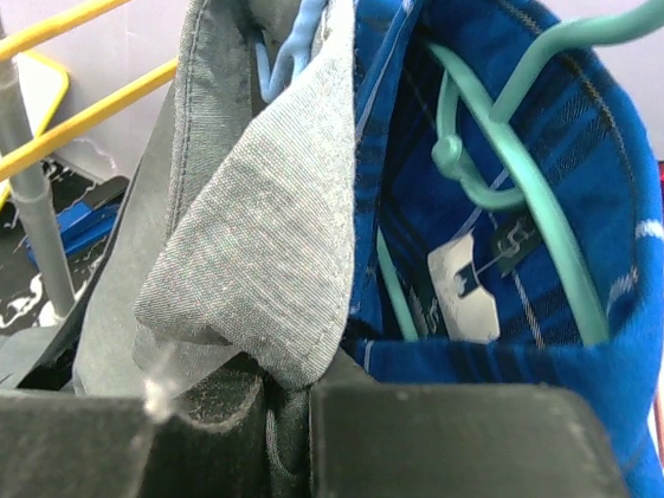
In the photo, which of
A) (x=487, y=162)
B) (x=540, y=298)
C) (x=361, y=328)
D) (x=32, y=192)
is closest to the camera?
(x=540, y=298)

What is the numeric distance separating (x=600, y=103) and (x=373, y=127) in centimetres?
9.3

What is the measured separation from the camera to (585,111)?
127mm

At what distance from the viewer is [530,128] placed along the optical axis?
0.477 feet

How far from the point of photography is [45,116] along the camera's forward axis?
0.56 m

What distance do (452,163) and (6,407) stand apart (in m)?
0.15

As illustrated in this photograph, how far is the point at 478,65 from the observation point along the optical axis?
0.16m

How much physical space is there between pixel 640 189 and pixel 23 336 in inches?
22.24

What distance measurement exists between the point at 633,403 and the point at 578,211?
2.13 inches

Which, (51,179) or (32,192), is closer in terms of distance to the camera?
(32,192)

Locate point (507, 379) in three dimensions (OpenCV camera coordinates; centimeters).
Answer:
(4.6, 3.4, 12.1)

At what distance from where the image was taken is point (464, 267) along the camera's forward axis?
17.5 cm

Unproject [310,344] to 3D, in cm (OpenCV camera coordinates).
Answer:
(-0.4, 1.8, 8.9)

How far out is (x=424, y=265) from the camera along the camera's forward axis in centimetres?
21.6

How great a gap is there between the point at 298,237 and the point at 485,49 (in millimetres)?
110

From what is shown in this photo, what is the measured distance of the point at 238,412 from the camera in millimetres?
66

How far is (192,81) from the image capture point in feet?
0.42

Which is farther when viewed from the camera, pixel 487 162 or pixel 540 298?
pixel 487 162

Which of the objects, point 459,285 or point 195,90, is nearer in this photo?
point 195,90

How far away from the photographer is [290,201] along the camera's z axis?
3.55 inches

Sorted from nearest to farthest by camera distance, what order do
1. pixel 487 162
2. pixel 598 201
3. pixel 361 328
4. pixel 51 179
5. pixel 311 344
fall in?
pixel 311 344 → pixel 598 201 → pixel 487 162 → pixel 361 328 → pixel 51 179

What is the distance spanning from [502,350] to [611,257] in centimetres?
3.5

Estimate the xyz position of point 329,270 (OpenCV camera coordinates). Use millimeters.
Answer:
(-1, 4, 91)
